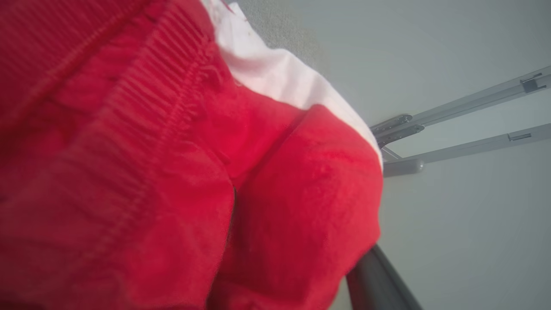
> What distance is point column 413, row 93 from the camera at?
Point column 413, row 93 has a depth from the camera of 0.492 m.
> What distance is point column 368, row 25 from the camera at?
Point column 368, row 25 has a depth from the camera of 0.408 m.
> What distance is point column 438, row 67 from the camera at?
Point column 438, row 67 has a depth from the camera of 0.435 m.
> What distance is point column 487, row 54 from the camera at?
Point column 487, row 54 has a depth from the camera of 0.389 m.
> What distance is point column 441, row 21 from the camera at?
Point column 441, row 21 has a depth from the camera of 0.368 m.
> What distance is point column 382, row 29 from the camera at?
Point column 382, row 29 has a depth from the camera of 0.408 m.
